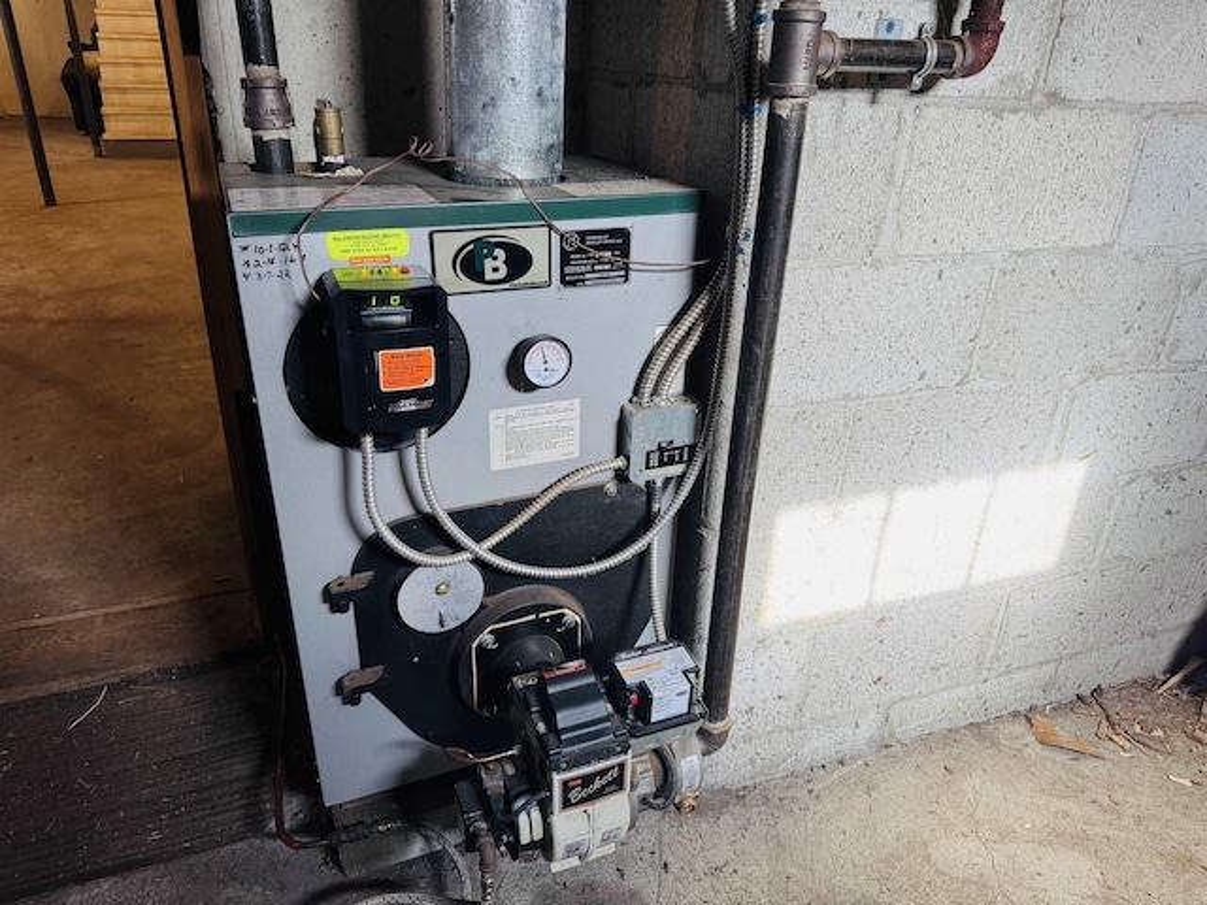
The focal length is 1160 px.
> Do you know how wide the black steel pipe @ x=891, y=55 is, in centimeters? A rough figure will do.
4 centimeters
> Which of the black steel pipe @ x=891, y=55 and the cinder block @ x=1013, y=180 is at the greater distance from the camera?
the cinder block
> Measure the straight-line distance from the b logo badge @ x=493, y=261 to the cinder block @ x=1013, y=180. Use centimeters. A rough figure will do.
82 centimeters
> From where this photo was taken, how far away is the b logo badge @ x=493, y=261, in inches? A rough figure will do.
60 inches
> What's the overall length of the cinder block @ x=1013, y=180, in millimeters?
358 millimeters
